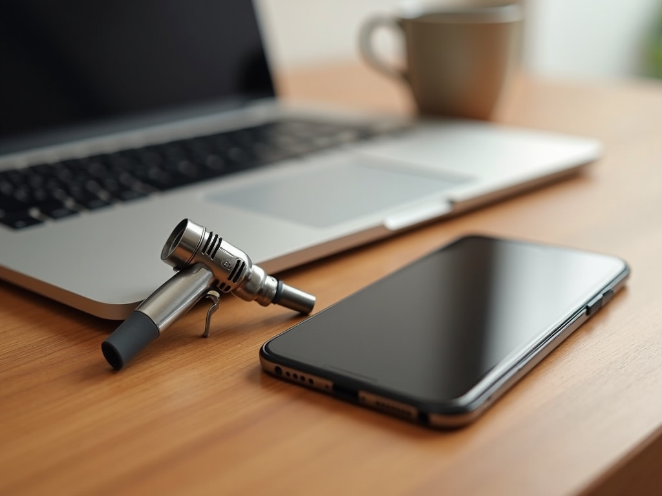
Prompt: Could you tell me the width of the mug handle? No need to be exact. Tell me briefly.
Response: Approximately 3 centimeters.

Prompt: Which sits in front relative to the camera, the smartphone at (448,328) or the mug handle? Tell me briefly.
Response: the smartphone

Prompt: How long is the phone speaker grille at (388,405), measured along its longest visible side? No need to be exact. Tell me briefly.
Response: around 2 centimeters

